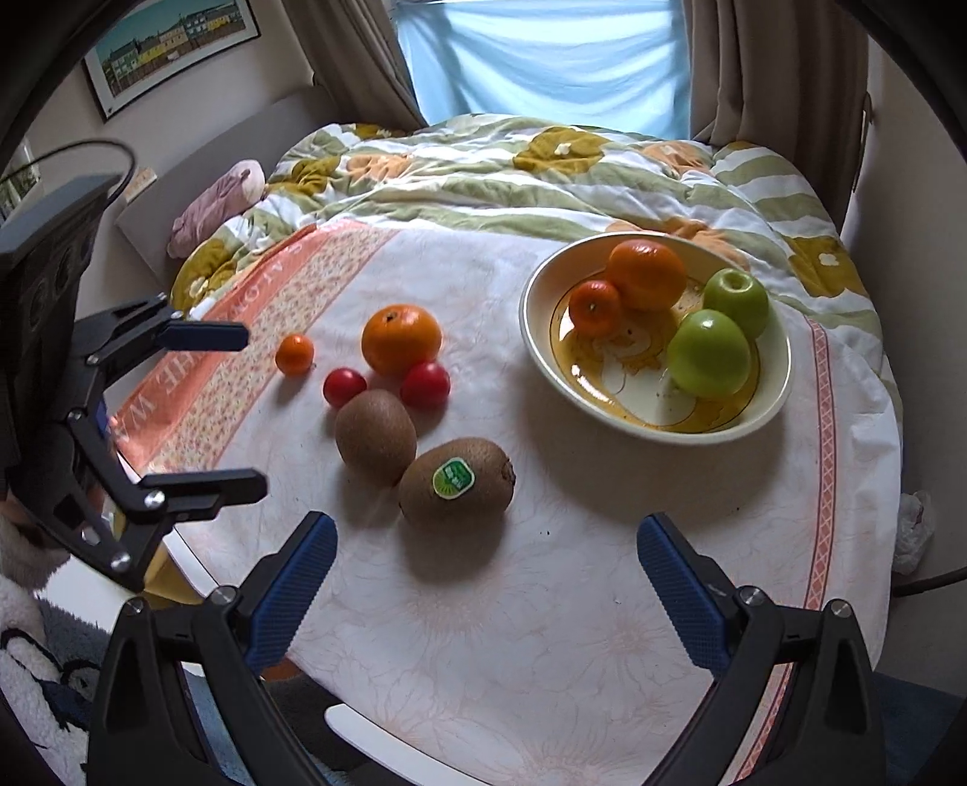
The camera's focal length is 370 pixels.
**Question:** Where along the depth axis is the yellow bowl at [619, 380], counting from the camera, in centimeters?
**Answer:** The yellow bowl at [619, 380] sits about 23.1 cm away.

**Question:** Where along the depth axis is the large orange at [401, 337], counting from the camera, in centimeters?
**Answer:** The large orange at [401, 337] sits about 23.9 cm away.

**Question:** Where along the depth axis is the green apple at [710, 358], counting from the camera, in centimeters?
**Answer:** The green apple at [710, 358] sits about 17.6 cm away.

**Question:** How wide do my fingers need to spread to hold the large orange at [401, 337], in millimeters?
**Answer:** It measures about 57 mm.

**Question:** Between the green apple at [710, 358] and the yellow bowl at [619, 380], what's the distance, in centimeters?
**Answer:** Roughly 6.6 cm in a straight line.

